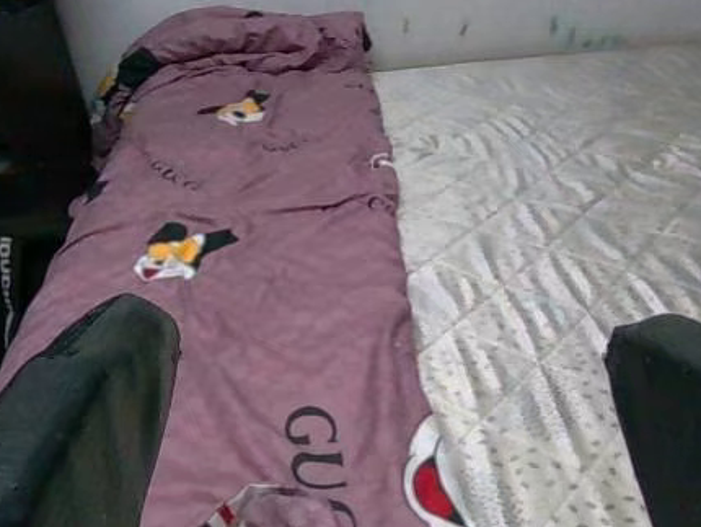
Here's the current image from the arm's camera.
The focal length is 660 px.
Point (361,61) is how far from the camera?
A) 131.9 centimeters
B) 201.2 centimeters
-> A
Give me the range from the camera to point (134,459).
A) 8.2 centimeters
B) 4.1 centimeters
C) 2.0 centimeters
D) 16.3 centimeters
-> A
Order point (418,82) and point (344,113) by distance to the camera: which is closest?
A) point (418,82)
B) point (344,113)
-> B
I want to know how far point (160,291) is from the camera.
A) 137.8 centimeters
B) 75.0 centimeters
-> B
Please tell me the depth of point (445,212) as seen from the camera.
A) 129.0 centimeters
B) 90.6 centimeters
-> B
